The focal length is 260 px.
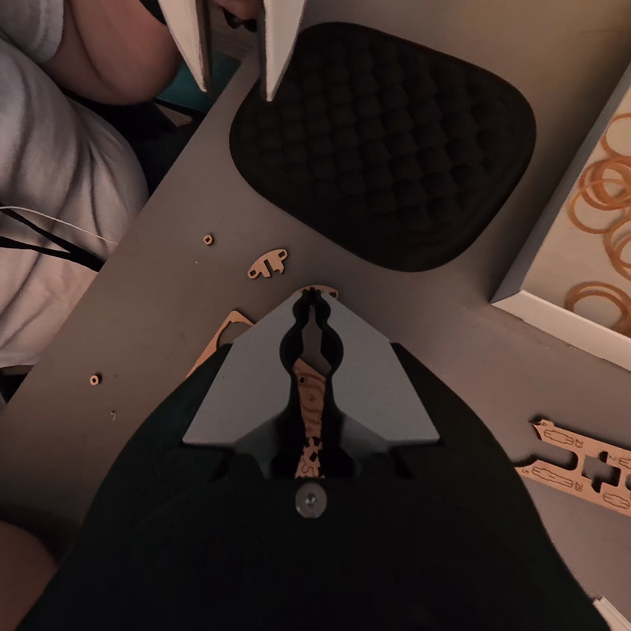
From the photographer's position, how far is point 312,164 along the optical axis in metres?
0.167

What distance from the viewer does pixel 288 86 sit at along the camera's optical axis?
0.584ft

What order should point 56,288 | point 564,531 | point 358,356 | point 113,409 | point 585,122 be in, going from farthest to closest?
point 56,288
point 113,409
point 585,122
point 564,531
point 358,356

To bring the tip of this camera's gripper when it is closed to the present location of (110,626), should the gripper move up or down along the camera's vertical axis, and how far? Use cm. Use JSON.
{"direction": "down", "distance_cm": 5.7}

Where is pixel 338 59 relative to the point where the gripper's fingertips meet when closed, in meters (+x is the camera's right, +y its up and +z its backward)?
(0.017, 0.154, -0.019)

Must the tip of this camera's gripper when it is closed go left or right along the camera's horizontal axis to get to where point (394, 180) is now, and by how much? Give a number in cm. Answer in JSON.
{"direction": "right", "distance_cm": 4.8}

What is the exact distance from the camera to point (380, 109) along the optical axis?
16.2 cm

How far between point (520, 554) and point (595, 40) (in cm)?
26.5

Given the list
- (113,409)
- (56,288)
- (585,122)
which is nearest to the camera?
(585,122)

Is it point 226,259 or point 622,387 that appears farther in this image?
point 226,259

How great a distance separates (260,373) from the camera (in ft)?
0.273

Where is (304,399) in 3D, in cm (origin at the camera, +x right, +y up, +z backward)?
(-0.7, -5.2, -16.4)

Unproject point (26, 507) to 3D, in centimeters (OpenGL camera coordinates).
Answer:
(-21.8, -14.5, -19.9)

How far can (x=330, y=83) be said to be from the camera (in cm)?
17.1

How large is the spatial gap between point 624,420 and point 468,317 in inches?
3.31

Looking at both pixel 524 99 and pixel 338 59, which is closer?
pixel 524 99

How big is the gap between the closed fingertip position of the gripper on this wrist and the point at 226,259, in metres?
0.079

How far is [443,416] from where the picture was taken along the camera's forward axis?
0.070 meters

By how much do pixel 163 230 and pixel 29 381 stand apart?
6.56 inches

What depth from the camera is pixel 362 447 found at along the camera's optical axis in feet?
0.224

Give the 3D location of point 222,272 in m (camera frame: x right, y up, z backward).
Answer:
(-0.068, 0.031, -0.191)

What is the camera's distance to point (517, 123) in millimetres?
143

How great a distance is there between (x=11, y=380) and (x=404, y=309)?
557 millimetres

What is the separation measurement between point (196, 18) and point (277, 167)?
0.297ft

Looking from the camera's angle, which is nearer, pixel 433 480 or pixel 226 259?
pixel 433 480

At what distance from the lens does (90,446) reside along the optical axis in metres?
0.195

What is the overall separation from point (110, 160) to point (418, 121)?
13.36 inches
